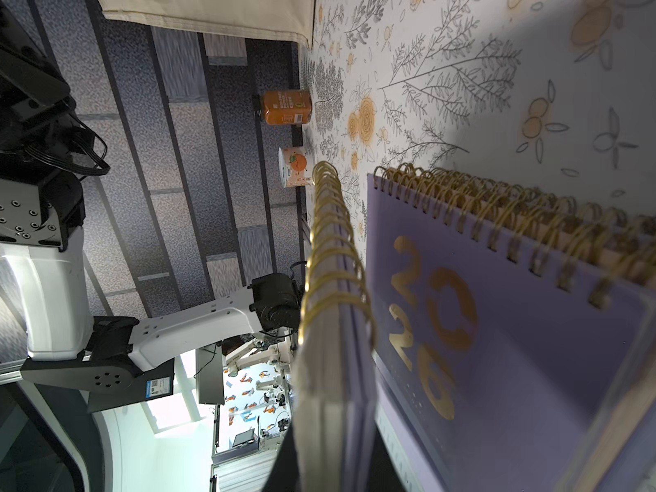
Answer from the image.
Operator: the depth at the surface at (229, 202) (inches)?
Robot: about 27.5 in
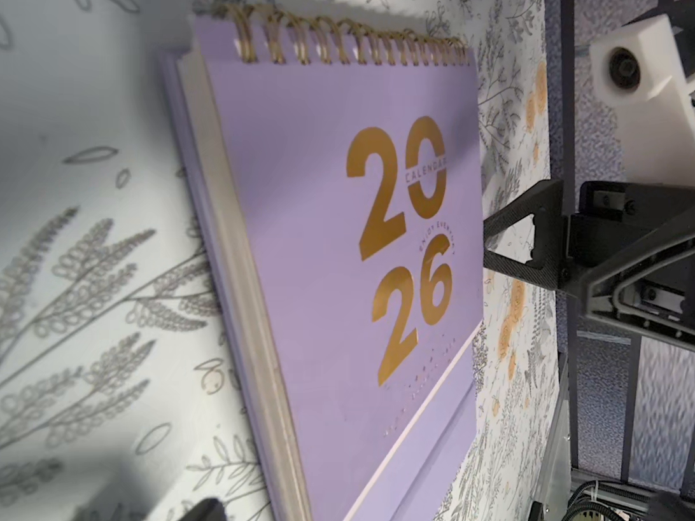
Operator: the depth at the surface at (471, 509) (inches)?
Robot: about 11.2 in
